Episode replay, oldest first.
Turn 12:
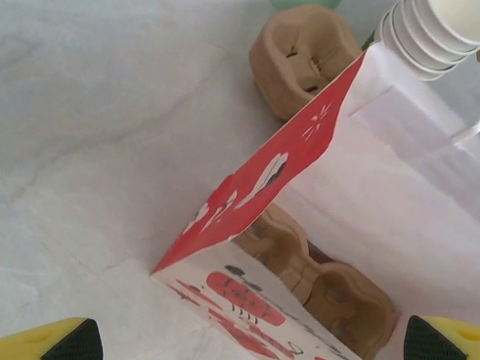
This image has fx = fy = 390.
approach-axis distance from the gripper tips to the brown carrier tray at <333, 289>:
233 mm
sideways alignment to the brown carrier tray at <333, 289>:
Right by 84 mm
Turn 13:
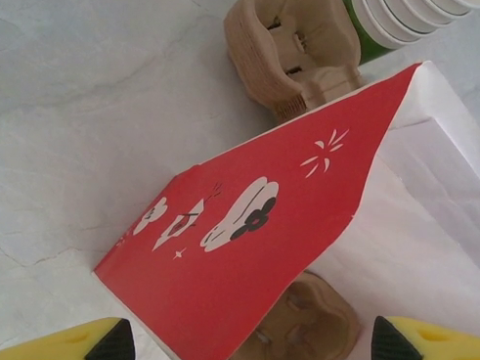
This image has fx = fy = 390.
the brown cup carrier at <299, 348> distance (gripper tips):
289 mm
